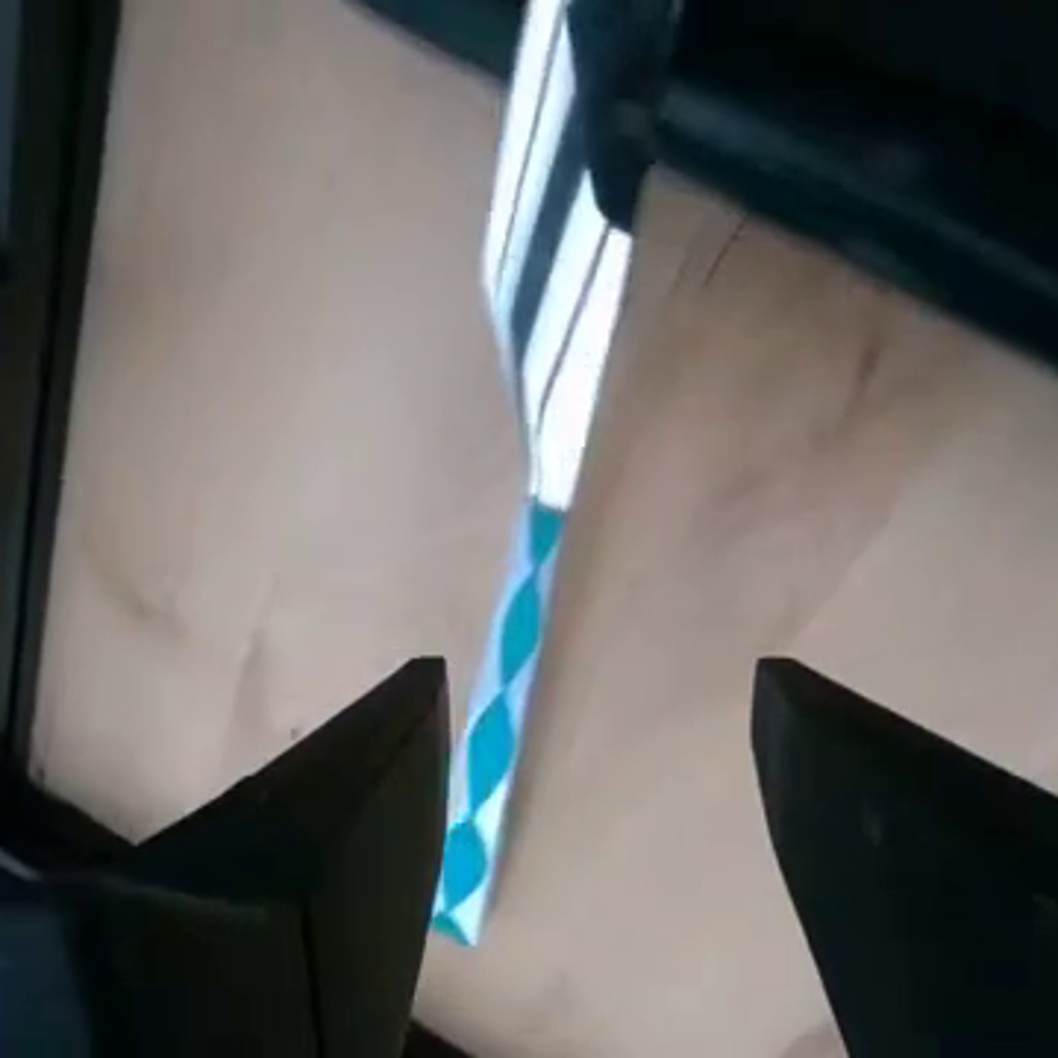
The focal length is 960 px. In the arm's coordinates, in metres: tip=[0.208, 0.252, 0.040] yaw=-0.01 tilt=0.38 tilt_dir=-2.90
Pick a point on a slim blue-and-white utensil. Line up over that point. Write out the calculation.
Slim blue-and-white utensil: at (521, 615)
Spot straight below the gripper: (706, 520)
Gap right in the picture ~ -0.030 m
Gap up in the picture ~ -0.020 m
Picture right, in the arm's axes = (cos(yaw), sin(yaw)) = (cos(-0.01), sin(-0.01)) = (1.000, -0.010)
Picture up, in the arm's axes = (-sin(yaw), cos(yaw)) = (0.010, 1.000)
Move = gap right * picture right + gap up * picture up = -0.030 * (1.000, -0.010) + (-0.020) * (0.010, 1.000) = (-0.030, -0.020) m
Target = tip + move = (0.208, 0.252) + (-0.030, -0.020) = (0.178, 0.232) m
Length of the move = sqrt((-0.030)**2 + (-0.020)**2) = 0.036 m
Lined up to begin with (within 0.02 m)? 0.036 >= 0.02, so no
